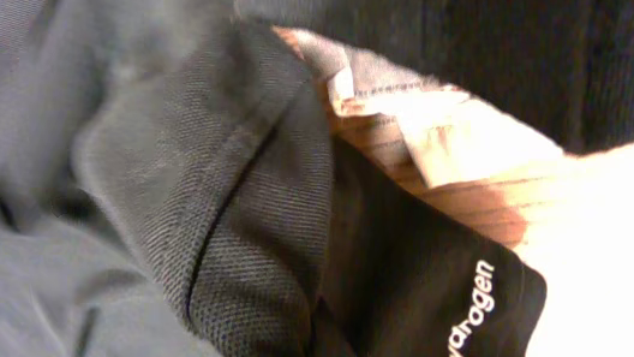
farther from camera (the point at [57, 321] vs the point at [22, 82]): The point at [57, 321]
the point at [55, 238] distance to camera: 10.1 inches
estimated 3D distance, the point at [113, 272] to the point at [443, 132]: 8.8 inches
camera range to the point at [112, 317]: 10.4 inches
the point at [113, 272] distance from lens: 10.0 inches
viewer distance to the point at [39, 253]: 10.4 inches
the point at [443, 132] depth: 6.6 inches
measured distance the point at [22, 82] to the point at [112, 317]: 6.6 inches
